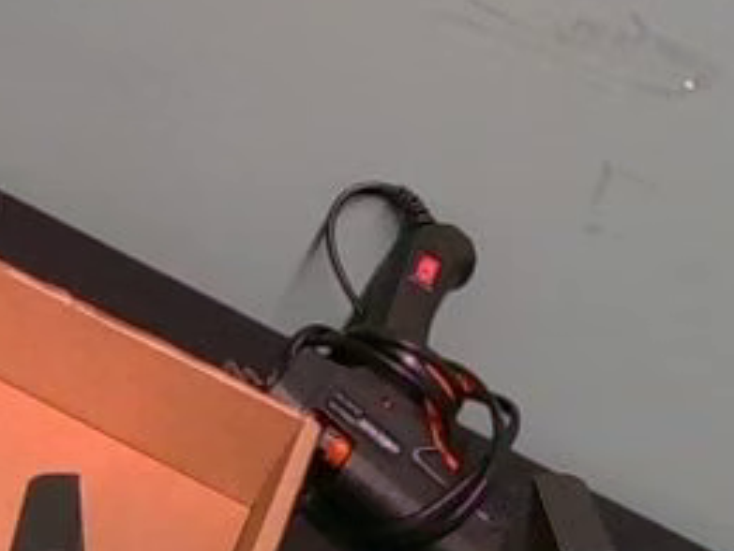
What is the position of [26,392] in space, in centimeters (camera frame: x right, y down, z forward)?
(-10.8, 3.7, 34.7)

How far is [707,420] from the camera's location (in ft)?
1.415

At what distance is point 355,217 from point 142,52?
0.102m

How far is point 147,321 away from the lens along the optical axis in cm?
40.6

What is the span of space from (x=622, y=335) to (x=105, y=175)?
208 mm

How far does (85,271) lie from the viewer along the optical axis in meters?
0.417

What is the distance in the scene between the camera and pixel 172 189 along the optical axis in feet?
1.412

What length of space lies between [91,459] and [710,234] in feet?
0.735

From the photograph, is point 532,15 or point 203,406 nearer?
point 203,406

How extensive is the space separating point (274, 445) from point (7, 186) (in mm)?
183

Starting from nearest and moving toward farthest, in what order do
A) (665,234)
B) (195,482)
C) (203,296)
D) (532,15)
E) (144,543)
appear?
(144,543), (195,482), (532,15), (665,234), (203,296)

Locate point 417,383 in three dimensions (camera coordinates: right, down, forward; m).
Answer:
(0.015, 0.033, 0.355)

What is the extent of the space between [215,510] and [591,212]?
0.556 feet

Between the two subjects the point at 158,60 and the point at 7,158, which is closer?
the point at 158,60

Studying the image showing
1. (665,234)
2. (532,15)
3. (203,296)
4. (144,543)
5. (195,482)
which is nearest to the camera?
(144,543)

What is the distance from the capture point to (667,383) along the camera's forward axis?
42.8 cm

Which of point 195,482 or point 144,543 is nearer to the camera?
point 144,543

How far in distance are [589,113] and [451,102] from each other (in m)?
0.047

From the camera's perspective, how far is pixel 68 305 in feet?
1.088

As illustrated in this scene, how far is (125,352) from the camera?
0.334 metres

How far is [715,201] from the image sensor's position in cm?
39.4

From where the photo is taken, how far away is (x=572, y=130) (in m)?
0.392

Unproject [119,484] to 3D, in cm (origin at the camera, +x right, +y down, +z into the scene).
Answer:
(-7.4, 6.2, 33.3)
